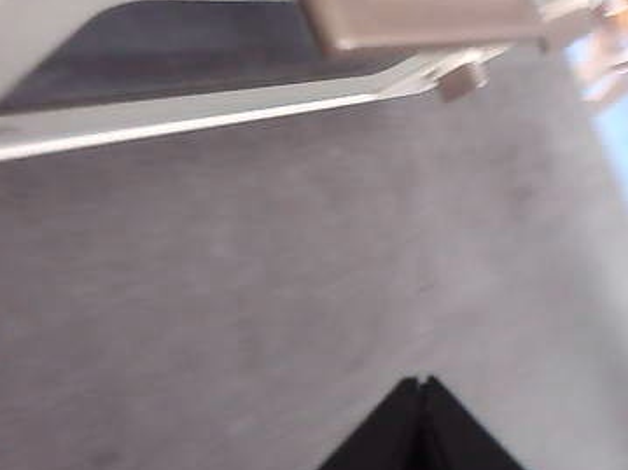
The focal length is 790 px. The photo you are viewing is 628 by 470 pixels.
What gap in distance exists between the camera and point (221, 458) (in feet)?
1.256

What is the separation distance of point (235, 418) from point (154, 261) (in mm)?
85

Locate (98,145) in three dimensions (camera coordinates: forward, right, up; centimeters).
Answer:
(38.7, -9.9, 4.1)

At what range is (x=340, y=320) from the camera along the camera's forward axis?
461mm

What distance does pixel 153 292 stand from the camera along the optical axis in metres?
0.384

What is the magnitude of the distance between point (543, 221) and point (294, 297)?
0.300 metres

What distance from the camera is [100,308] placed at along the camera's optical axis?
1.197 feet

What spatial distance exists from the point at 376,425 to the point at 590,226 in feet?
2.141

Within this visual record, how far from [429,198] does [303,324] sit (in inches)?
6.34

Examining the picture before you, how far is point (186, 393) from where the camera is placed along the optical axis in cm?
38.1

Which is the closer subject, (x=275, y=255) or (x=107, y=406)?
(x=107, y=406)

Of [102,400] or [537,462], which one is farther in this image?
[537,462]

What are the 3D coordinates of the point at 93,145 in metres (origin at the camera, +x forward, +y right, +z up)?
(0.384, -0.100, 0.041)

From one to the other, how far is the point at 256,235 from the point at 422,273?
13.7 centimetres

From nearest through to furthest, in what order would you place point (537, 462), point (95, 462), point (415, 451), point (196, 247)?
point (415, 451) → point (95, 462) → point (196, 247) → point (537, 462)

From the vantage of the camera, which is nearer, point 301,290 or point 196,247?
point 196,247

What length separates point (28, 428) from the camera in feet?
1.084

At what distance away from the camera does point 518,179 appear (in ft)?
2.126

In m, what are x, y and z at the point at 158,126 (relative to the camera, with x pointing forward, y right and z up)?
(0.389, -0.072, 0.051)

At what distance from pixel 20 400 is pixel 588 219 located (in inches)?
21.18

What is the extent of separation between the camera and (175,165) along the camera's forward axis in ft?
1.357

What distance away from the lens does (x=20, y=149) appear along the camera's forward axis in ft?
1.111

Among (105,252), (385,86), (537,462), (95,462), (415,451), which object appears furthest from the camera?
(537,462)
